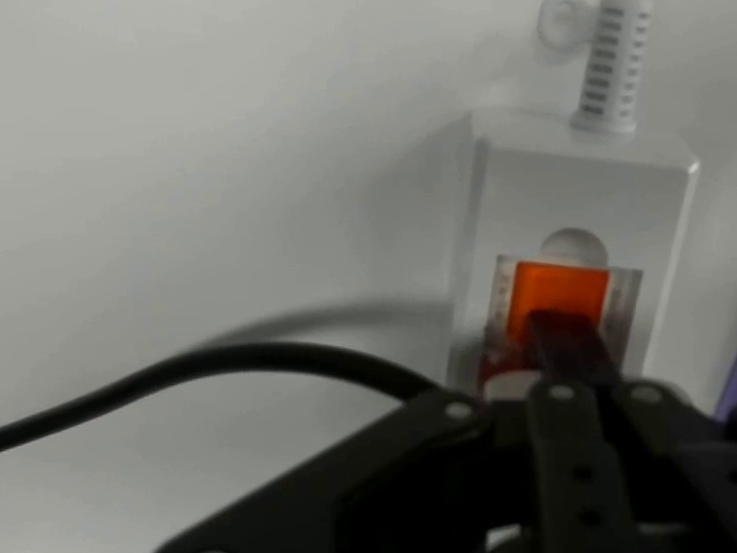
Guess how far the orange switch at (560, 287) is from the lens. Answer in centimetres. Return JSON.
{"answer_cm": 16.8}
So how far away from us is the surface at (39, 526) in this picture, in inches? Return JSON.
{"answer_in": 10.2}
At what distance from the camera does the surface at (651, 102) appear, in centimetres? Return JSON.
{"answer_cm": 18.6}
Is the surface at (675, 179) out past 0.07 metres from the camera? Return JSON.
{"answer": true}
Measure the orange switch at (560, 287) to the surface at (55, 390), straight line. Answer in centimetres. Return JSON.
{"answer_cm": 15.9}
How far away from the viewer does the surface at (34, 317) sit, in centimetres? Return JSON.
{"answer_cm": 22.8}
